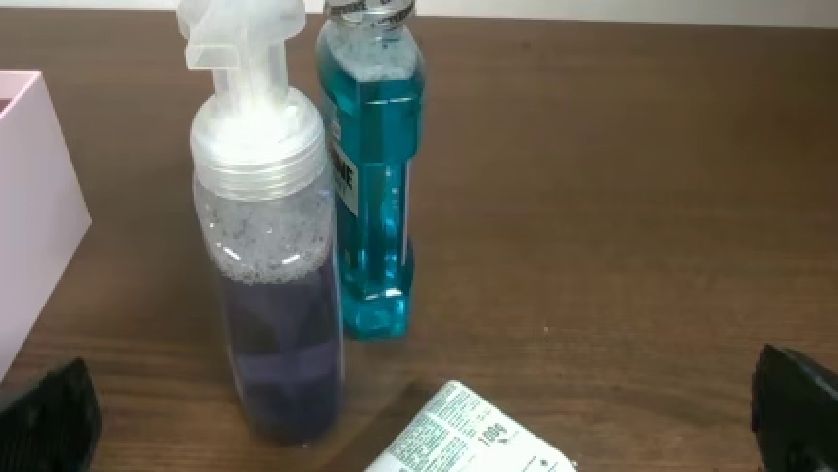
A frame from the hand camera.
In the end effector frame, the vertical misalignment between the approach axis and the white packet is 4in down.
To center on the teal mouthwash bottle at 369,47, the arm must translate left.
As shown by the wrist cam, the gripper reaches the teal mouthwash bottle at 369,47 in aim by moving up.
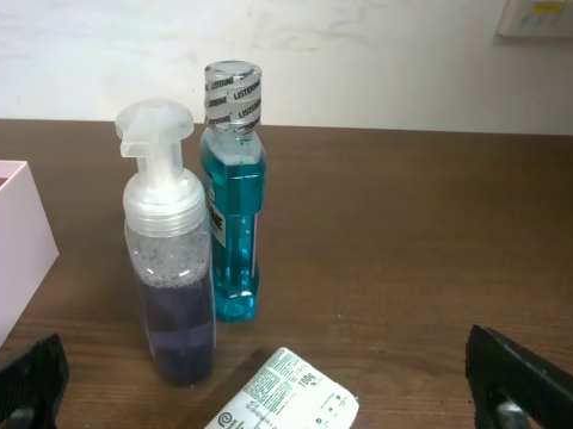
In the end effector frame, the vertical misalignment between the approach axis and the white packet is 4in down.
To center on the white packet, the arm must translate right.
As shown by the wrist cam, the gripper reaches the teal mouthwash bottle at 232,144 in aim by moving up.
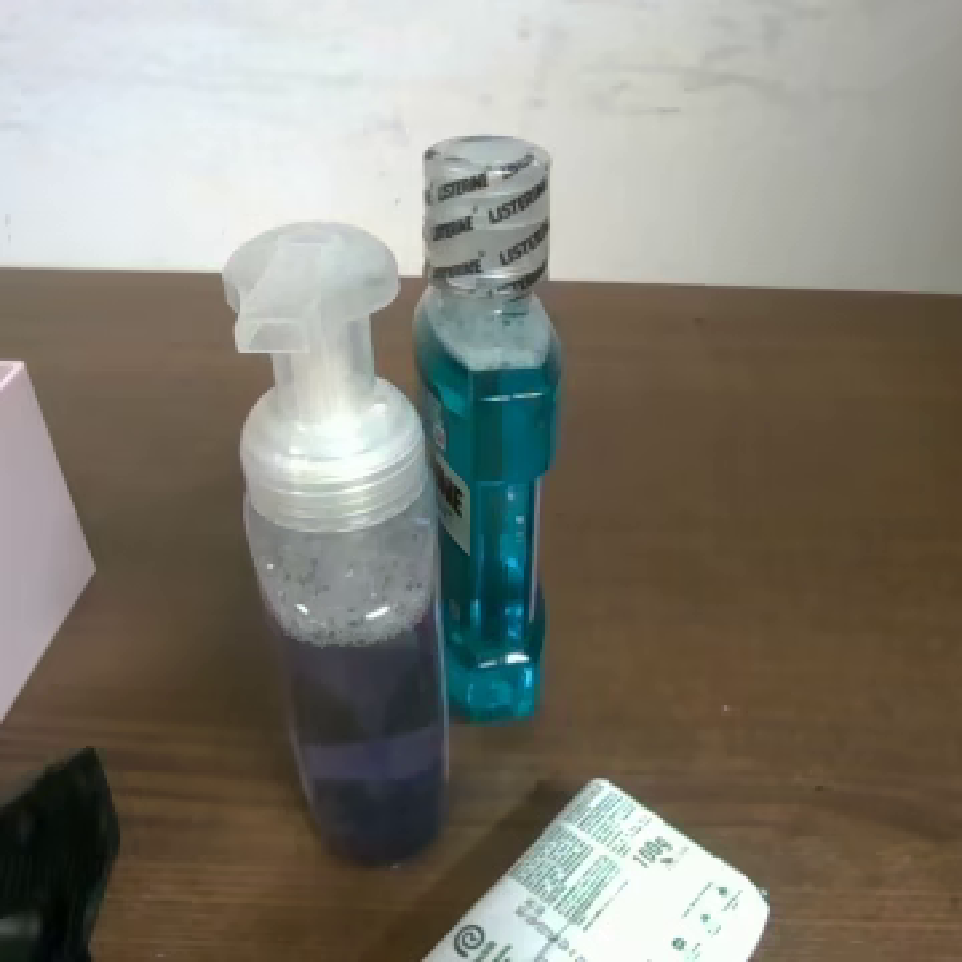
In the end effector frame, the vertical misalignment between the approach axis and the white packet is 4in down.
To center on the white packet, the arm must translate right.
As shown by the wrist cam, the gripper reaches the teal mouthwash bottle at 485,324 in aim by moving up.
